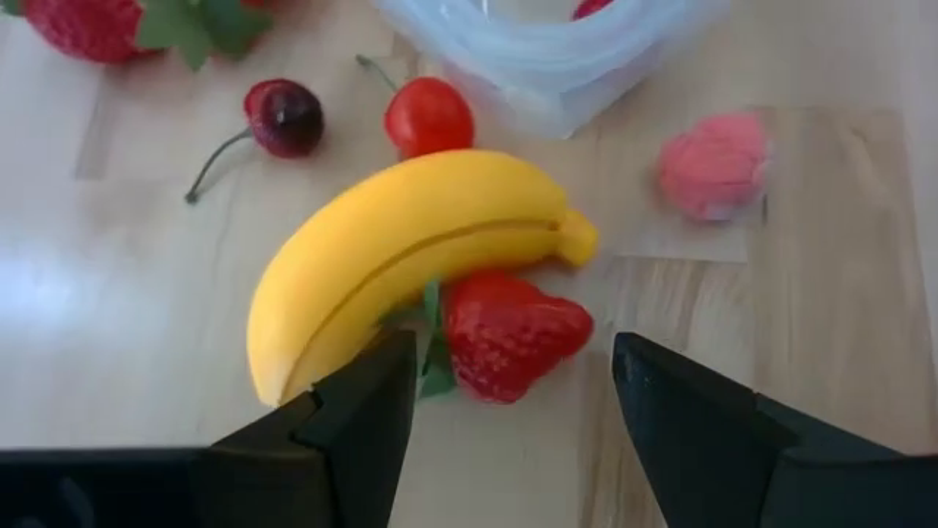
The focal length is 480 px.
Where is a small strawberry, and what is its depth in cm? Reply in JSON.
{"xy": [510, 330], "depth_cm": 11.1}
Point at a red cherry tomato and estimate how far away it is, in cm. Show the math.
Pixel: (430, 113)
Edge pixels: (384, 122), (468, 108)
Size in the image = √((468 - 384)² + (122 - 108)²) = 85 px
Actual size ≈ 2.4 cm
Depth = focal length · actual size / size in the image = 480 · 2.4 / 85 = 13.6 cm
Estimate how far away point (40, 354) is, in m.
0.15
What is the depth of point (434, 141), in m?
0.13
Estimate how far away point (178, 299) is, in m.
0.15
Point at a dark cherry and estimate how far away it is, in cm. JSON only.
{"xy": [285, 116], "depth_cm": 13.8}
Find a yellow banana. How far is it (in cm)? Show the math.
Pixel: (405, 257)
Edge pixels: (246, 327), (556, 183)
Size in the image = √((556 - 246)² + (327 - 183)²) = 342 px
Actual size ≈ 8.6 cm
Depth = focal length · actual size / size in the image = 480 · 8.6 / 342 = 12.1 cm
